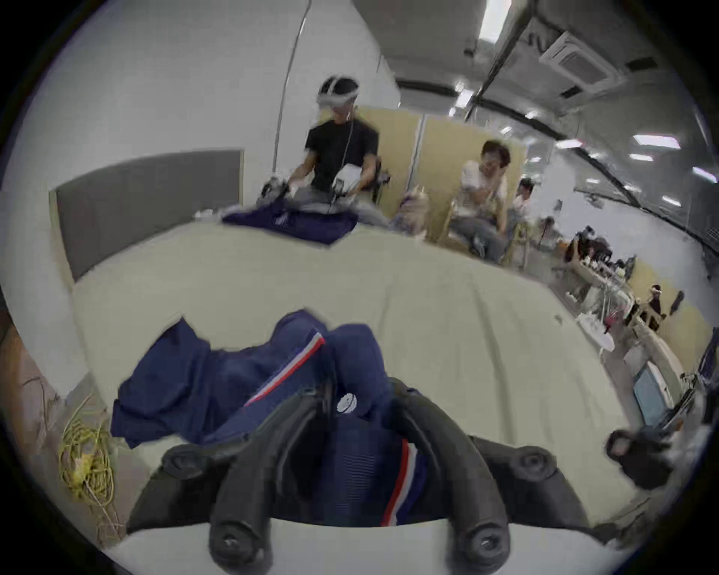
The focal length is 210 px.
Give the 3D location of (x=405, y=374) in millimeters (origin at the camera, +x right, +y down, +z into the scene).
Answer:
(80, 150, 345)

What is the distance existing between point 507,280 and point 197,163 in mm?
1654

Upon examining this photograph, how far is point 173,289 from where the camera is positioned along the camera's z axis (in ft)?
1.35

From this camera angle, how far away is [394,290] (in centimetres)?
57.6

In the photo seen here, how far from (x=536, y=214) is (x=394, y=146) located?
2.39 meters

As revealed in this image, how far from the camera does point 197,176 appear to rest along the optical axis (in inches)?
31.84

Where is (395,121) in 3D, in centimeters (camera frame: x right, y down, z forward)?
(33.1, -153.6, 154.2)

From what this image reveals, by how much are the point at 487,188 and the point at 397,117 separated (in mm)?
1037

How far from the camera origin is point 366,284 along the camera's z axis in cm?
58.1

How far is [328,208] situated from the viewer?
1.21m

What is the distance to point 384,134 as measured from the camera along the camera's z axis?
1623mm

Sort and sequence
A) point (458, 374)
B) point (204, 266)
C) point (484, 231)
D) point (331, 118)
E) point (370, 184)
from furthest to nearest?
1. point (370, 184)
2. point (484, 231)
3. point (331, 118)
4. point (204, 266)
5. point (458, 374)

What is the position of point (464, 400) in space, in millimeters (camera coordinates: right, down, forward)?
(182, 195, 307)

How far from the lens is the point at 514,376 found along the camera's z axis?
0.36 m

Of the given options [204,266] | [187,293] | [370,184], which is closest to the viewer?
[187,293]

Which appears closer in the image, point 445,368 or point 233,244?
point 445,368

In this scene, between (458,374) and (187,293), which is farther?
(187,293)

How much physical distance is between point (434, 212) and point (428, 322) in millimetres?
1656

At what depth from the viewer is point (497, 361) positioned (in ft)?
1.28

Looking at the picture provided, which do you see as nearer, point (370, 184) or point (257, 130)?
point (257, 130)

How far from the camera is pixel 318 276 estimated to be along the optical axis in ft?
1.88

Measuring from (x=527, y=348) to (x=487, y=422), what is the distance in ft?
0.97

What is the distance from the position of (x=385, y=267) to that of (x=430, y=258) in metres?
0.27
